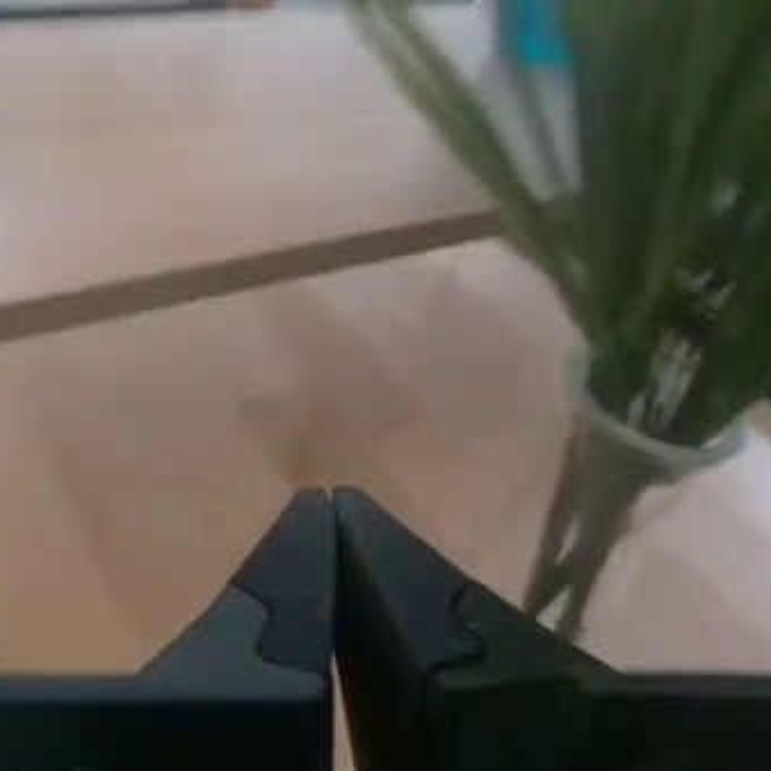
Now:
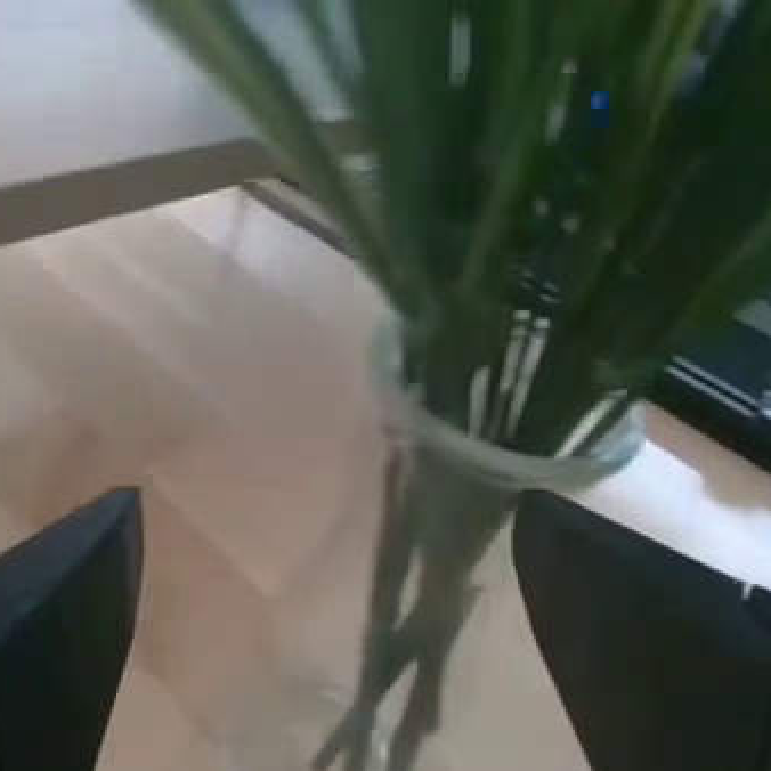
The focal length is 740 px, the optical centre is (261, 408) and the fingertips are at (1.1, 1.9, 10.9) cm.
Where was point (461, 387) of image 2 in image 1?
[625, 398]
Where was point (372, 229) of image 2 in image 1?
[575, 288]
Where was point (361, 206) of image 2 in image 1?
[569, 274]
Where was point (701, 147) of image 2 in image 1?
out of view
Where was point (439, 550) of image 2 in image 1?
[595, 510]
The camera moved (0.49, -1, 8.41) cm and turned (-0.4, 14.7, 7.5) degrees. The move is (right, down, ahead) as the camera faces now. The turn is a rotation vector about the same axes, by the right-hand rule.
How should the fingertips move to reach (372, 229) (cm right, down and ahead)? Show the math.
Same point in image 1: (575, 288)
Lens distortion: small
With the camera's turn undone = (575, 288) rotated by (0.4, -14.7, -7.5) degrees = (353, 266)
Disparity in y = 266 − 229 = 37 px
Pixels from centre = 266 − 408 = -142 px
Depth = (focal length × move down − pixels from centre × move ahead) / disparity = (740 × (-1) − (-142) × 8.41) / 37 = (-740 − (-1194.22)) / 37 = 454.22 / 37 = 12.3 cm
Right of the camera = (x − centre x) × depth / focal length = (372 − 261) × 12.3 / 740 = 1.8 cm
Down from the camera = (y − centre y) × depth / focal length = (229 − 408) × 12.3 / 740 = -3.0 cm
From the fingertips = (right, down, depth) − fingertips = (1.8, -3.0, 12.3) − (1.1, 1.9, 10.9) = (0.7, -4.9, 1.4) cm
Between the fingers? no
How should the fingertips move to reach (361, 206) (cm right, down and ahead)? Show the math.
Same point in image 1: (569, 274)
Lens distortion: small
With the camera's turn undone = (569, 274) rotated by (0.4, -14.7, -7.5) degrees = (346, 253)
Disparity in y = 253 − 206 = 47 px
Pixels from centre = 253 − 408 = -155 px
Depth = (focal length × move down − pixels from centre × move ahead) / disparity = (740 × (-1) − (-155) × 8.41) / 47 = (-740 − (-1303.55)) / 47 = 563.55 / 47 = 12.0 cm
Right of the camera = (x − centre x) × depth / focal length = (361 − 261) × 12.0 / 740 = 1.6 cm
Down from the camera = (y − centre y) × depth / focal length = (206 − 408) × 12.0 / 740 = -3.3 cm
From the fingertips = (right, down, depth) − fingertips = (1.6, -3.3, 12.0) − (1.1, 1.9, 10.9) = (0.5, -5.2, 1.1) cm
Between the fingers? no
